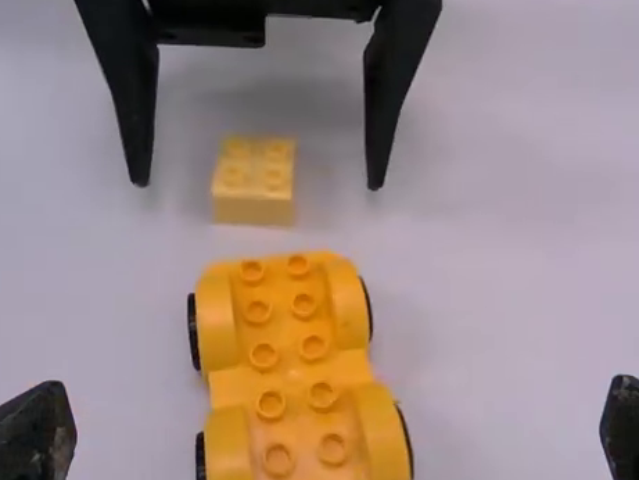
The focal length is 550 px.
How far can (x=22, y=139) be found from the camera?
0.835 ft

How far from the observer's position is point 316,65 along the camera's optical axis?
0.31 meters

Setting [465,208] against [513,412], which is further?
[465,208]

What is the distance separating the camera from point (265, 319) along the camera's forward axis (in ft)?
0.59

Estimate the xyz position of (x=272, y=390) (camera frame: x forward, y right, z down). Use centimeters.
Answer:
(16.5, -1.4, 4.4)

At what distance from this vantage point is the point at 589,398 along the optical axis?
0.20 metres

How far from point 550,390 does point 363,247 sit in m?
0.09

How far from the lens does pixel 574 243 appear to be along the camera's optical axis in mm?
241

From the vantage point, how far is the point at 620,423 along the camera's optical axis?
3.51 inches

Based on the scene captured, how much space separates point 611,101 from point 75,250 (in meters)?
0.29

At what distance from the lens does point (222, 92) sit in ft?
0.94

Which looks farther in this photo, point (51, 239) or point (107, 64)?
point (51, 239)

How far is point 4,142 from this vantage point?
0.828ft

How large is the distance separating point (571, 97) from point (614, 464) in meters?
0.27

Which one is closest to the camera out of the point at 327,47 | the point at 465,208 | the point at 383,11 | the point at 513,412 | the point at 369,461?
the point at 369,461

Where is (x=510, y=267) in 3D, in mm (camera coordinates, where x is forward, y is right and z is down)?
(231, 82, 11)

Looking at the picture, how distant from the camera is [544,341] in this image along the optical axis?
0.21 meters

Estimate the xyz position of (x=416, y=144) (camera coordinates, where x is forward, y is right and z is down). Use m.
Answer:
(0.272, 0.049, -0.048)

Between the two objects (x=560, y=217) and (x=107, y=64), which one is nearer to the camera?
(x=107, y=64)

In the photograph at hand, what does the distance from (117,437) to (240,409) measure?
0.05 metres

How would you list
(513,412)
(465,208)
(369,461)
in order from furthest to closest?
(465,208)
(513,412)
(369,461)

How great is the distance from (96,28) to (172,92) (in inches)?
3.52

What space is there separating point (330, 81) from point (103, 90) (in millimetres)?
120
